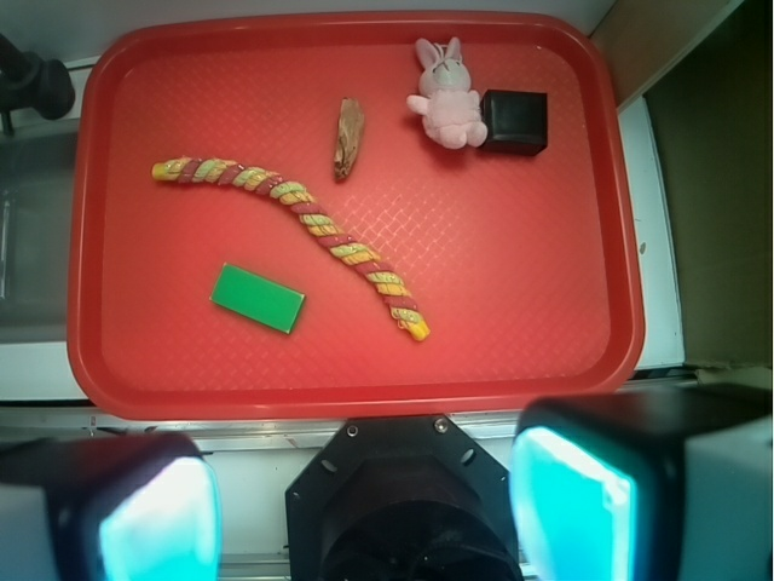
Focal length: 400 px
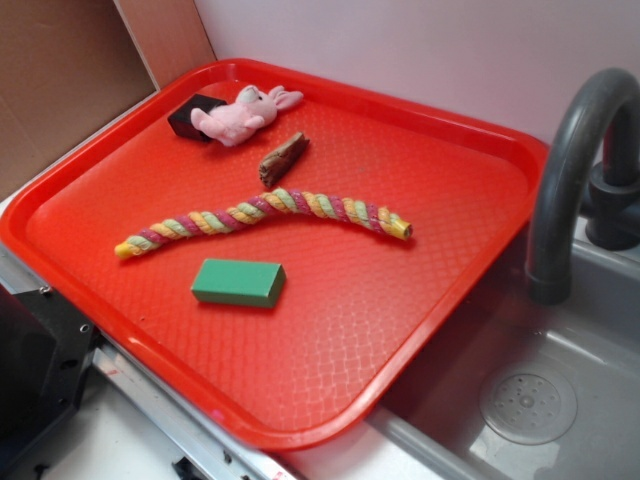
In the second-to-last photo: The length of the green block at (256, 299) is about 61 millimetres.
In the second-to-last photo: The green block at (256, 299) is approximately 30 millimetres in width.
